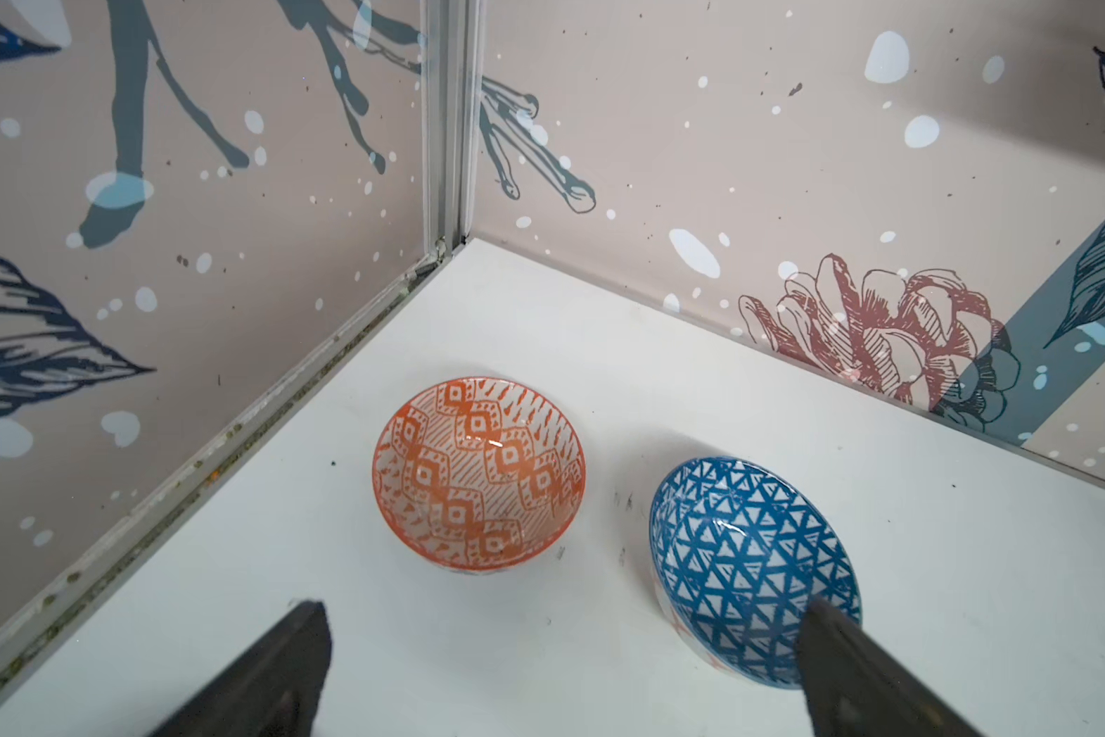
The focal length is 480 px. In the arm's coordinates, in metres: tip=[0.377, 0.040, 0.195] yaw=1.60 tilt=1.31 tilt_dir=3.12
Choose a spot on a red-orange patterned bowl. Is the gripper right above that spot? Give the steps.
Red-orange patterned bowl: pixel (478, 470)
Spot straight below the gripper: below the picture
Gap right in the picture ≈ -0.018 m
Gap up in the picture ≈ 0.146 m
Picture right, in the arm's axes = (cos(yaw), sin(yaw)) = (cos(1.60), sin(1.60)) = (-0.029, 1.000)
Picture up, in the arm's axes = (-sin(yaw), cos(yaw)) = (-1.000, -0.029)
Move = gap right * picture right + gap up * picture up = -0.018 * (-0.029, 1.000) + 0.146 * (-1.000, -0.029) = (-0.145, -0.022) m
Goal = tip + move = (0.377, 0.040) + (-0.145, -0.022) = (0.232, 0.018) m
Distance to move = sqrt((-0.145)^2 + (-0.022)^2) = 0.147 m
Lined up (within 0.02 m)? 0.147 >= 0.02, so no
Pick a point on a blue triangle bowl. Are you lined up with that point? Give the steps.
Blue triangle bowl: pixel (753, 564)
Spot straight below the gripper: below the picture
Gap right in the picture ≈ 0.159 m
Gap up in the picture ≈ 0.099 m
Picture right, in the arm's axes = (cos(yaw), sin(yaw)) = (cos(1.60), sin(1.60)) = (-0.029, 1.000)
Picture up, in the arm's axes = (-sin(yaw), cos(yaw)) = (-1.000, -0.029)
Move = gap right * picture right + gap up * picture up = 0.159 * (-0.029, 1.000) + 0.099 * (-1.000, -0.029) = (-0.104, 0.156) m
Goal = tip + move = (0.377, 0.040) + (-0.104, 0.156) = (0.273, 0.196) m
Distance to move = sqrt((-0.104)^2 + 0.156^2) = 0.187 m
Lined up (within 0.02 m)? 0.187 >= 0.02, so no
